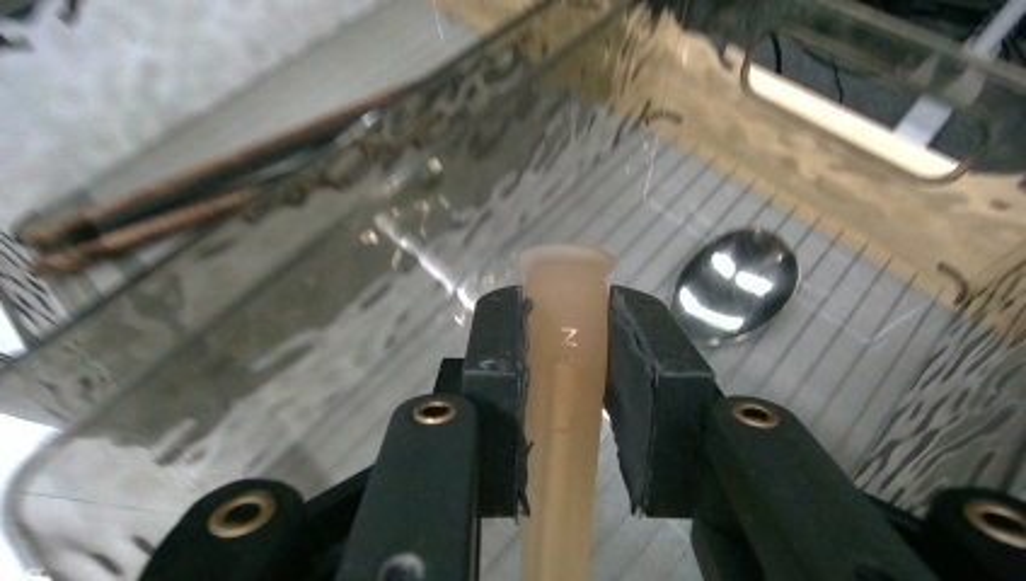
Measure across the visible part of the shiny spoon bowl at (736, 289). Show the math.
True size ~ 3.3 cm
Edges: (703, 247), (763, 320)
Size in pixels = sqrt((763 - 703)**2 + (320 - 247)**2) = 94 px
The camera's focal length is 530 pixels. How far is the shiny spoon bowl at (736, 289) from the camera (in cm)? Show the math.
Depth = focal length * true size / size in pixels = 530 * 3.3 / 94 = 18.6 cm
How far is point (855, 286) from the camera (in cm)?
20.0
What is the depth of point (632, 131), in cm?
24.9
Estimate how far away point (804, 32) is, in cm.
18.4
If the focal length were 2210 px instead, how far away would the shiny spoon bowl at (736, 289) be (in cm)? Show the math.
Depth = focal length * true size / size in pixels = 2210 * 3.3 / 94 = 77.6 cm
